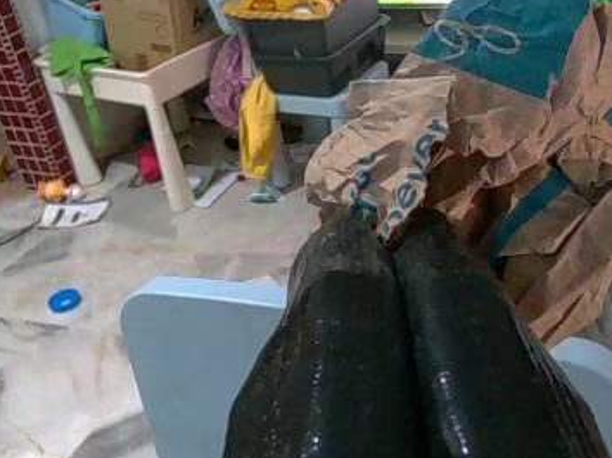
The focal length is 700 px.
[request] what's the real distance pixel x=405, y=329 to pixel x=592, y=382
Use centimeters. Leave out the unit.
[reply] 35.3
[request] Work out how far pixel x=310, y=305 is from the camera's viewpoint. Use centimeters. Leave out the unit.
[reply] 6.9
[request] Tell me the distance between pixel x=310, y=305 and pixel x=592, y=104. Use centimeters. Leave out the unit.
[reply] 8.9
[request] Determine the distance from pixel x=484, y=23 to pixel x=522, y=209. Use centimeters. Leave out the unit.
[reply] 4.0
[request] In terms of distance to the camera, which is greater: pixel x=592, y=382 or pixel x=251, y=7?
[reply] pixel x=251, y=7
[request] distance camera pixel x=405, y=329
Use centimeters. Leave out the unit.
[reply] 6.8
